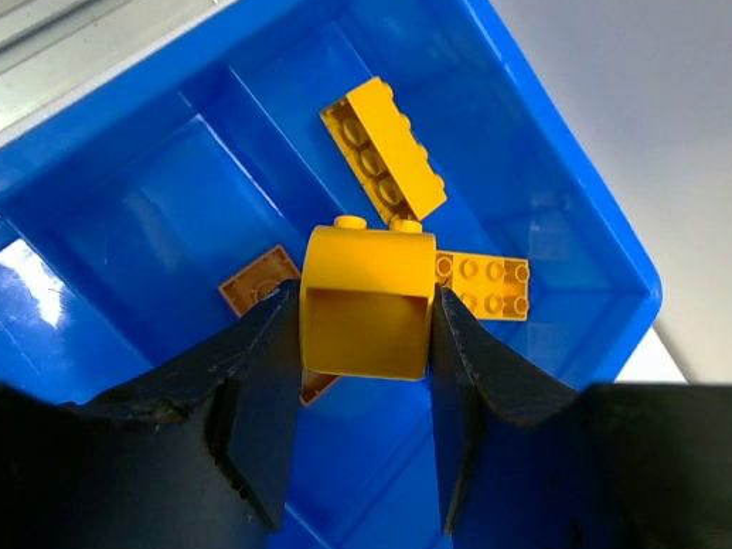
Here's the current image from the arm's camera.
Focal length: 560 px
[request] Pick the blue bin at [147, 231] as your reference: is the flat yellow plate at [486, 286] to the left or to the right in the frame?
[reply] right
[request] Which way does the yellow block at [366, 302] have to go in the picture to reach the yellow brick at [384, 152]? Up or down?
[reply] up
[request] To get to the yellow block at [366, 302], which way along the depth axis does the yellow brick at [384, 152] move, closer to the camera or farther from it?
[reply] closer
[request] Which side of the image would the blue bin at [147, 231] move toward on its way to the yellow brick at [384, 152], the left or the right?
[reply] right
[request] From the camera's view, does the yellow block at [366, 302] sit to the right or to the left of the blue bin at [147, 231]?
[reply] right
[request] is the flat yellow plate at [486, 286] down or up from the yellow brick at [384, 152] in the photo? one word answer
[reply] down
